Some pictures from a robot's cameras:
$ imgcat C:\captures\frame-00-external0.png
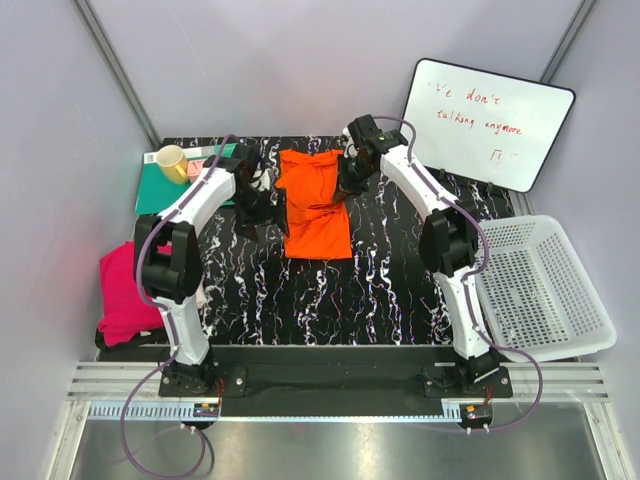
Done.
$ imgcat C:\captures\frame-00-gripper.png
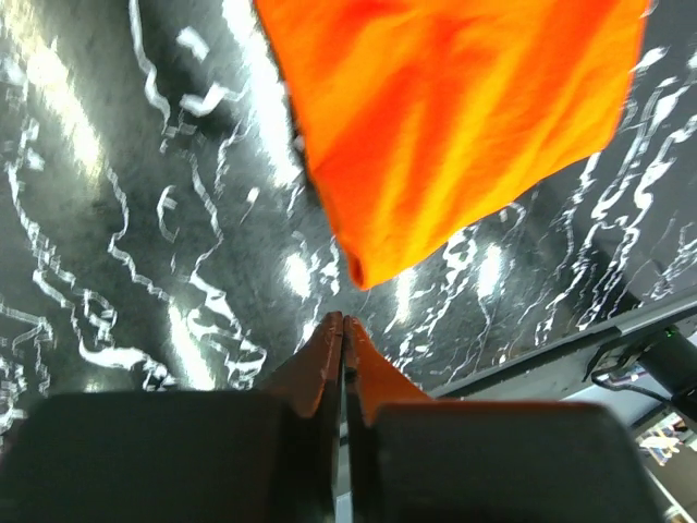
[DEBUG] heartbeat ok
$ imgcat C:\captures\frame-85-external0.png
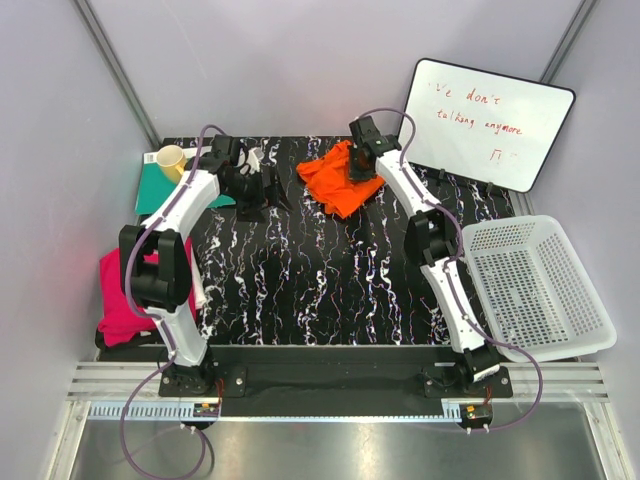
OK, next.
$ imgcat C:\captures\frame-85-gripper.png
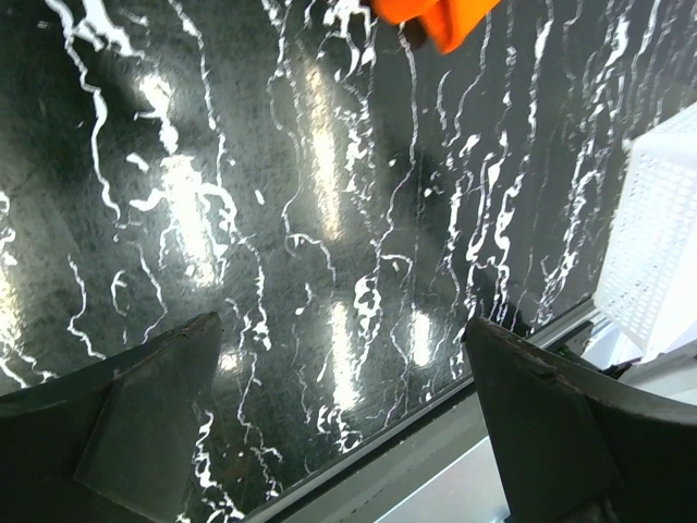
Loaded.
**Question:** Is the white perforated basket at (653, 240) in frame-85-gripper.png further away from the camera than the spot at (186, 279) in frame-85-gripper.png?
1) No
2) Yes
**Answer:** 2)

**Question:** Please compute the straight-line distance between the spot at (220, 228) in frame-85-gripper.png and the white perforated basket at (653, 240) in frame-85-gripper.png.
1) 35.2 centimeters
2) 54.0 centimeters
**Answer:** 2)

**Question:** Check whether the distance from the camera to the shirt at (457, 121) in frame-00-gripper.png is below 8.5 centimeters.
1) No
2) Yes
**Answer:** 1)

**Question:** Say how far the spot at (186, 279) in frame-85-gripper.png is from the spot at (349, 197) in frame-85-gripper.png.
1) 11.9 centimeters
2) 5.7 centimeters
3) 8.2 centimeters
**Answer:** 1)

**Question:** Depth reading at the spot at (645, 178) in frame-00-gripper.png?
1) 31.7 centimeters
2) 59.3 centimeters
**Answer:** 1)

